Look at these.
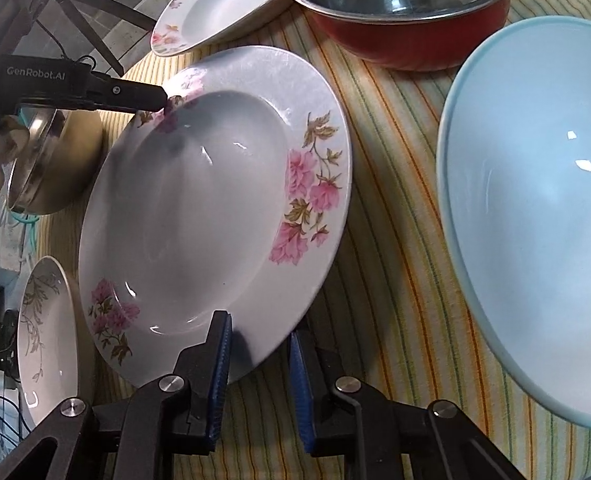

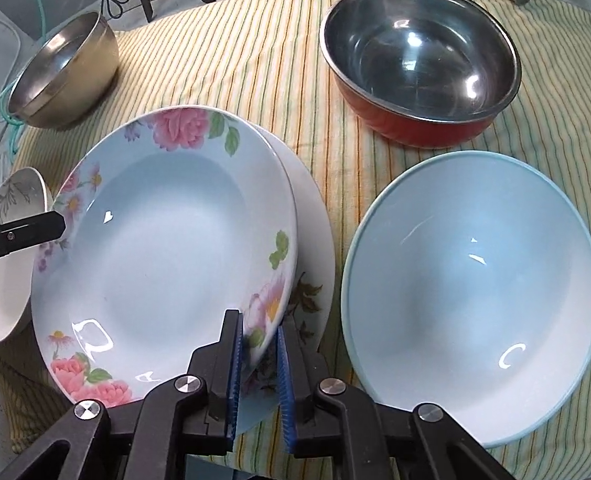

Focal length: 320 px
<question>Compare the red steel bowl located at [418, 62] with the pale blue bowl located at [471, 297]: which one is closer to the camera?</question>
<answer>The pale blue bowl</answer>
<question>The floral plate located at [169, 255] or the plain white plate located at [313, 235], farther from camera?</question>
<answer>The floral plate</answer>
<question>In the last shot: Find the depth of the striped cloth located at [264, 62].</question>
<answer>22.7 cm</answer>
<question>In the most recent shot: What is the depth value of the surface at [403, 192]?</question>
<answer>11.7 cm</answer>
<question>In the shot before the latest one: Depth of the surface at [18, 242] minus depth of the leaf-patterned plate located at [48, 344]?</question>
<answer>20.1 cm</answer>
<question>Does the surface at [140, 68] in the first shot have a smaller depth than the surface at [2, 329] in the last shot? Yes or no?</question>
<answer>No</answer>
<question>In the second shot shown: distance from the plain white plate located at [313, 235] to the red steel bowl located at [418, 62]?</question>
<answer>13.2 cm</answer>
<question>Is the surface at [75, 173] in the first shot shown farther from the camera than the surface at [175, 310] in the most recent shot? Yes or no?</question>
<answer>Yes</answer>
